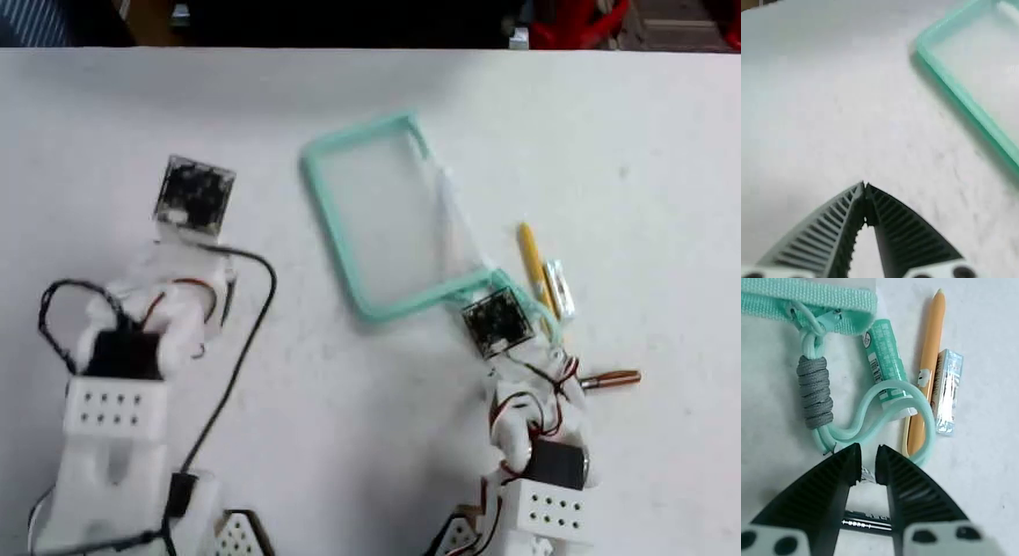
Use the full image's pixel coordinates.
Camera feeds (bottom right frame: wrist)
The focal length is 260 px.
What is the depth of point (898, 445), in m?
0.164
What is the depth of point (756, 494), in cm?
12.6
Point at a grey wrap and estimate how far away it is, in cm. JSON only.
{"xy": [814, 391], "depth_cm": 12.7}
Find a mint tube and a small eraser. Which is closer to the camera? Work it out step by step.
Mint tube: pixel (885, 353), depth ≈ 14.9 cm
Small eraser: pixel (946, 391), depth ≈ 17.3 cm
Comparison: 14.9 < 17.3
Answer: mint tube
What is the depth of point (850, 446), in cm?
13.0
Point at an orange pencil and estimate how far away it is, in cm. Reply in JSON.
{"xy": [929, 364], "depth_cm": 17.5}
